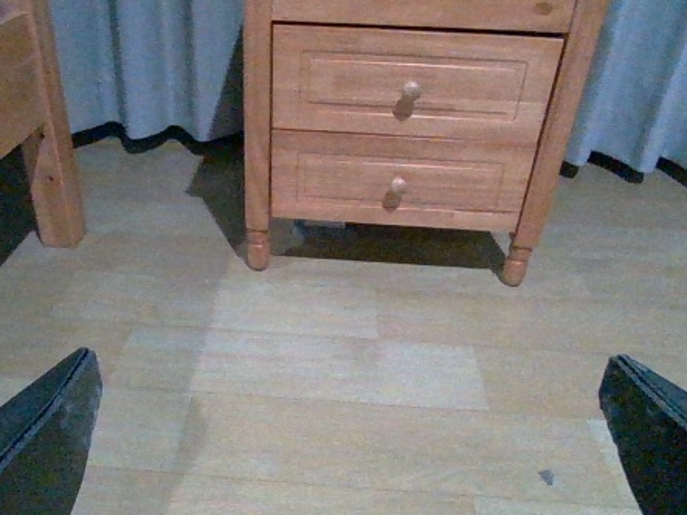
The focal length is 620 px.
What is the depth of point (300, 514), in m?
0.633
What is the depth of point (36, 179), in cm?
94.9
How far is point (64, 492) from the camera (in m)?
0.089
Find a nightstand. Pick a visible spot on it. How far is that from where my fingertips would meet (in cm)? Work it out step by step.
Where the fingertips would meet: pixel (343, 376), depth ≈ 10.2 cm
Nightstand: pixel (419, 55), depth ≈ 78.7 cm
Ahead = object depth − fingertip depth = 78.7 − 10.2 = 68.5 cm
Right of the fingertips ≈ 15.7 cm
Down from the fingertips ≈ -26.5 cm
Total distance = √(ahead² + right² + down²) = √(68.5² + 15.7² + (-26.5)²) = 75.1 cm
